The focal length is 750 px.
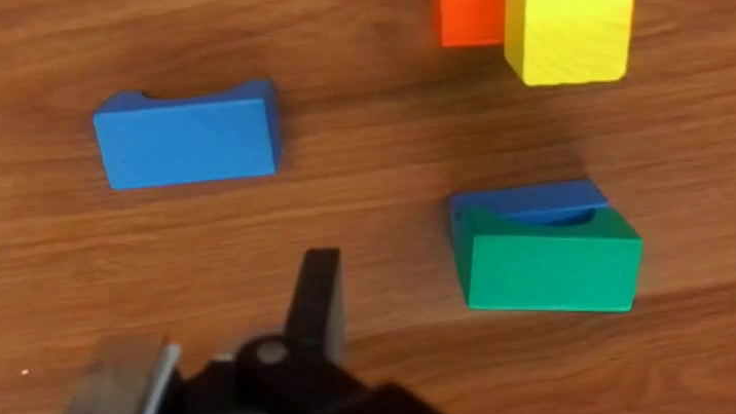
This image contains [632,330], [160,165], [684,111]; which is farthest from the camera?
[632,330]

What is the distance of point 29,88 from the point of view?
0.995ft

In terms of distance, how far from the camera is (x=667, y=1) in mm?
290

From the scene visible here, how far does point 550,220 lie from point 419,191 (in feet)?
0.19

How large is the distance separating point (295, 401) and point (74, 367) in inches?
11.05

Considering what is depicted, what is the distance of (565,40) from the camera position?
20.3 cm

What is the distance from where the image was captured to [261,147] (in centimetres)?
27.9

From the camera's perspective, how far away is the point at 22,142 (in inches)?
12.28

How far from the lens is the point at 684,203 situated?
12.76 inches

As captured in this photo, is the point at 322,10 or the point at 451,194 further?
the point at 451,194

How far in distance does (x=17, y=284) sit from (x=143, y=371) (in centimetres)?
25.6

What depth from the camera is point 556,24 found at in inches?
7.92

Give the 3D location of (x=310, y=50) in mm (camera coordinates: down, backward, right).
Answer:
(-62, -297, -22)

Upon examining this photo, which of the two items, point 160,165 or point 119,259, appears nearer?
point 160,165

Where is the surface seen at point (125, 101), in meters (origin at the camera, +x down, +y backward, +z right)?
(-0.040, -0.291, -0.091)

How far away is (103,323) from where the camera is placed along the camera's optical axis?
34.4 cm

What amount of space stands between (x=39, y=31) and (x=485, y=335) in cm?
22.6

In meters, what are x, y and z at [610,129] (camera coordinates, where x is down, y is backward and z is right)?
(-0.033, -0.311, 0.102)

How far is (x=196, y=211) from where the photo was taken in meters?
0.32

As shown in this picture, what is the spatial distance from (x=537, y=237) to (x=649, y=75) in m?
0.09

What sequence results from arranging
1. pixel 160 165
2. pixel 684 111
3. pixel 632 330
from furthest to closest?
pixel 632 330
pixel 684 111
pixel 160 165

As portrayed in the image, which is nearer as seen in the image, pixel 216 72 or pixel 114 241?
pixel 216 72

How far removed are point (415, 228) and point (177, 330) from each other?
0.383 feet
